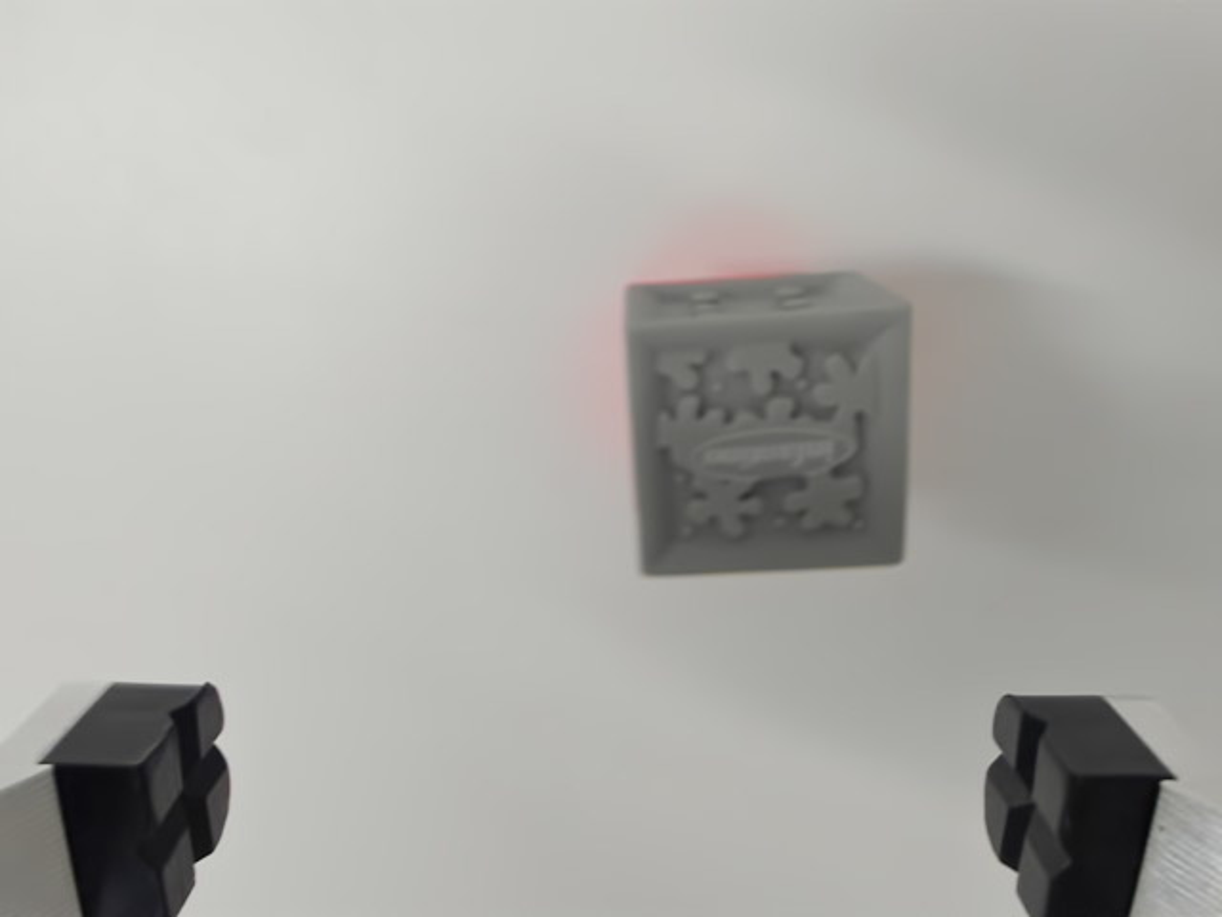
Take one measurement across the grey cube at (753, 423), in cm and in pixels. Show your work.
True size ≈ 5.5 cm
Opposite edges: (634, 430), (906, 416)
Size in pixels = √((906 − 634)² + (430 − 416)²) = 272 px
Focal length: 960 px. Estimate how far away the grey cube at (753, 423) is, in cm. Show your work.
Depth = focal length × true size / size in pixels = 960 × 5.5 / 272 = 19.4 cm
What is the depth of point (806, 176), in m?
0.281
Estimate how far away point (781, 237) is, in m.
0.286
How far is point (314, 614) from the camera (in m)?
0.322
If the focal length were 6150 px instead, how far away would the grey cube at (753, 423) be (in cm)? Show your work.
Depth = focal length × true size / size in pixels = 6150 × 5.5 / 272 = 124.4 cm
